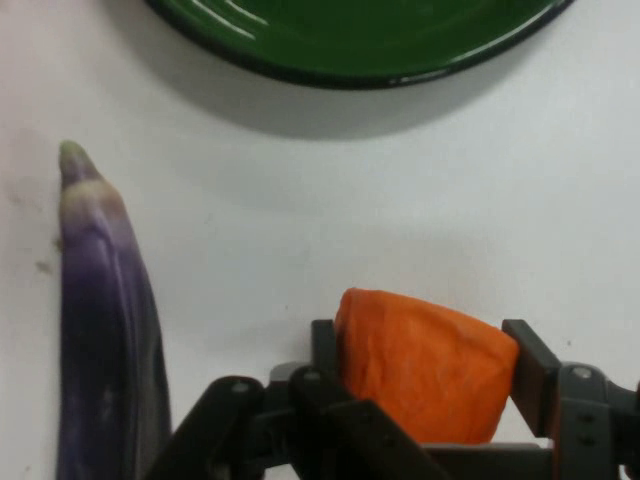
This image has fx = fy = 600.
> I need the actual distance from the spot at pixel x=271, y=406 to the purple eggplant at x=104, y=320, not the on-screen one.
Looks like 11.0 cm.
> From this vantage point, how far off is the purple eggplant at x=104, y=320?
The depth is 21.9 cm.
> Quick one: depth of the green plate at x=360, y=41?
Around 26.0 cm.
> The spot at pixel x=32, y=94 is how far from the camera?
26.5 cm or so.
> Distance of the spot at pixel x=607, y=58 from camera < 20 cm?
No.
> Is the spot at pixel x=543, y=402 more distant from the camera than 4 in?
Yes.
